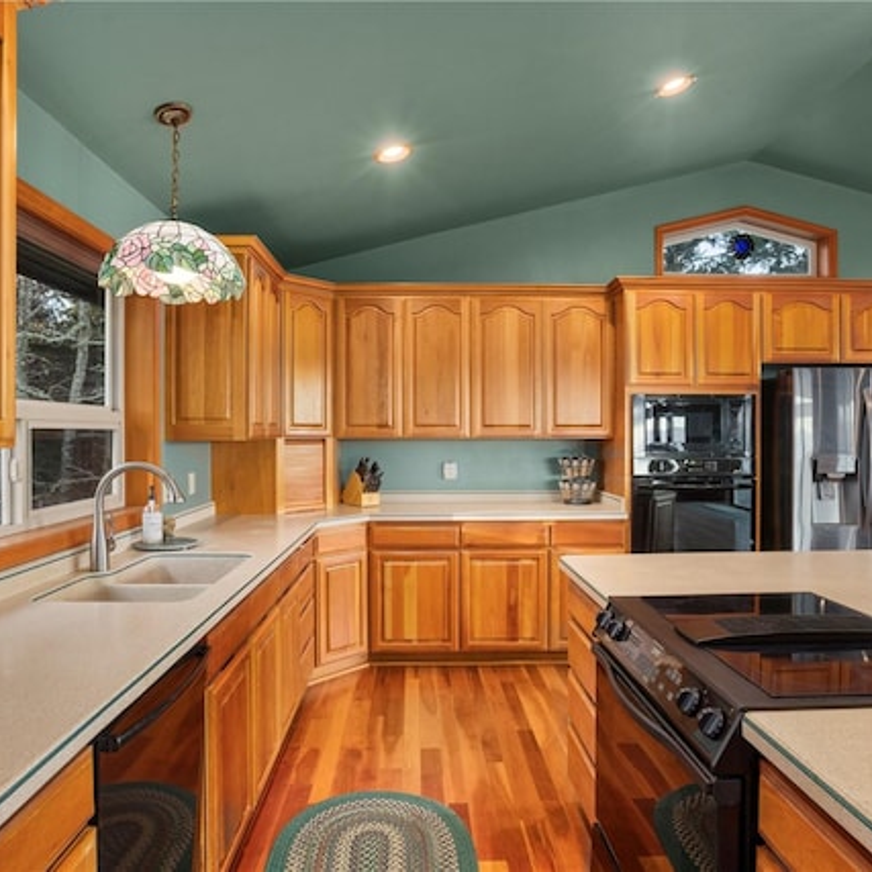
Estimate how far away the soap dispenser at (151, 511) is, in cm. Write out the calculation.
Endpoints: (153, 484), (153, 545)
Actual size ≈ 24.0 cm
Apparent size = 545 − 484 = 61 px
Focal length ≈ 630 px
Depth = focal length × actual size ÷ apparent size = 630 × 24.0 ÷ 61 = 247.9 cm
